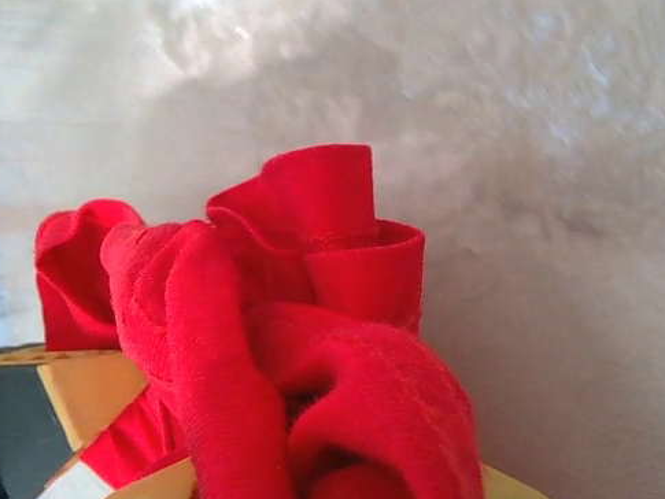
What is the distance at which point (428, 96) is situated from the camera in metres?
0.156

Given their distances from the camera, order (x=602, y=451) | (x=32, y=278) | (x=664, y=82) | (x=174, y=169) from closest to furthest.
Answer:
(x=664, y=82)
(x=602, y=451)
(x=174, y=169)
(x=32, y=278)

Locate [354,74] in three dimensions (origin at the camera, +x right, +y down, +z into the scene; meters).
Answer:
(0.007, -0.057, 0.175)

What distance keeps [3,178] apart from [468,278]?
54.6 centimetres

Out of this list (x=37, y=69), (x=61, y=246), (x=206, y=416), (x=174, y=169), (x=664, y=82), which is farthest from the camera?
(x=37, y=69)

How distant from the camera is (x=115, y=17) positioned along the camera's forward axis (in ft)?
0.979

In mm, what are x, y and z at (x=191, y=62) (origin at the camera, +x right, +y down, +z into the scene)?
(-65, -86, 247)

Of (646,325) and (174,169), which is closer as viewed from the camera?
(646,325)

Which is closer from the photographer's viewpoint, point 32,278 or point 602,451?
point 602,451

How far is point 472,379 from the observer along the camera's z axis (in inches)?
6.21

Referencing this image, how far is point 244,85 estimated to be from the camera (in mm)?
220

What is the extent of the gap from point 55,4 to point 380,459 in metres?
0.409

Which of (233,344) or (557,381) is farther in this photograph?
(557,381)

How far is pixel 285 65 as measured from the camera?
0.199m

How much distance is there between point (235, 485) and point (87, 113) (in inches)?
13.47

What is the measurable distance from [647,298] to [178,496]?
4.19 inches

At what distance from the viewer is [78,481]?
49.4 centimetres

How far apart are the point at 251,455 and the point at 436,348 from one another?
4.25 inches

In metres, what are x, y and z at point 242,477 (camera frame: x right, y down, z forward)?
(-0.011, 0.027, 0.065)

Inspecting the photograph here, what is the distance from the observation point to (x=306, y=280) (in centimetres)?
9.7

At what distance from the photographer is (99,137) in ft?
1.112

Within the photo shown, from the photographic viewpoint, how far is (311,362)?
3.06 inches

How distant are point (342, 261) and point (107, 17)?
28.6 centimetres
